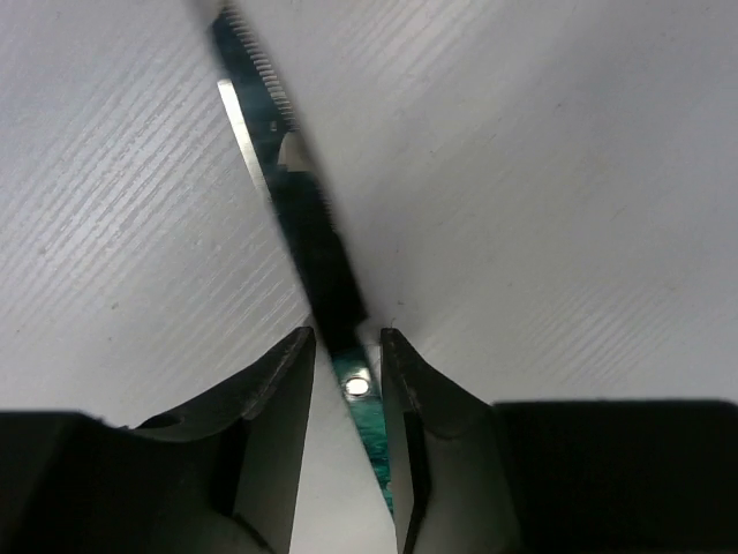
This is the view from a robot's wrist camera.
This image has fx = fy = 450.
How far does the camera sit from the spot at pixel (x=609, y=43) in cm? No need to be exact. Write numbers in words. Twelve centimetres.
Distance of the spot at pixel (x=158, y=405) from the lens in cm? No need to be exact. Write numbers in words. Fifteen centimetres.
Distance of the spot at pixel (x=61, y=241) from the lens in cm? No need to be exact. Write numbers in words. Thirteen centimetres.
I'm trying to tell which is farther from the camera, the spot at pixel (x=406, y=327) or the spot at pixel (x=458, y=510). The spot at pixel (x=406, y=327).
